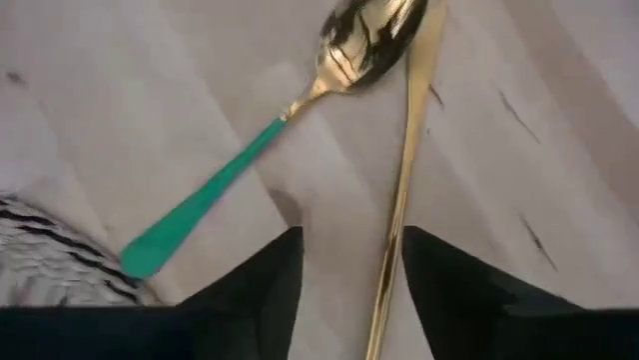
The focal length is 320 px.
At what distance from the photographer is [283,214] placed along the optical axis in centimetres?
16.6

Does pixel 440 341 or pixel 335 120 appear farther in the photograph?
pixel 335 120

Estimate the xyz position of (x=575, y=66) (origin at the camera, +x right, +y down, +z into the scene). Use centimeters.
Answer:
(12.9, -5.9, 16.3)

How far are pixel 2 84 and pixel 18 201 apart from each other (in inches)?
2.64

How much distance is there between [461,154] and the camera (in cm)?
16.3

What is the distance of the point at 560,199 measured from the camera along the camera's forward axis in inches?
6.25

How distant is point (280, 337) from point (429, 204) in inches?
4.41

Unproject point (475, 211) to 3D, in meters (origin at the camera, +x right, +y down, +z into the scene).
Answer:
(0.077, 0.014, 0.161)

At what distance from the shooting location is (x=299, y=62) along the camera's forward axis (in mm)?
171

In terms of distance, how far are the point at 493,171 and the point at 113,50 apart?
214 millimetres

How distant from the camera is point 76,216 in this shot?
0.172 metres

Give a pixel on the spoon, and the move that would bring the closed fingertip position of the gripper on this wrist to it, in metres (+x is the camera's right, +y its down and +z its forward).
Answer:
(266, 140), offset (-0.040, -0.041, 0.059)

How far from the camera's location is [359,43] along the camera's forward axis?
15.6 centimetres

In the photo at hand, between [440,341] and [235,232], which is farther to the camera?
[235,232]

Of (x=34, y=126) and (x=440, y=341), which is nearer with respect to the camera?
(x=440, y=341)

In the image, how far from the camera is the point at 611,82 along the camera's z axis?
0.530 ft

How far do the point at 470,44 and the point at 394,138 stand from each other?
6.3cm

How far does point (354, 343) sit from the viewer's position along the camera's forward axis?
159mm
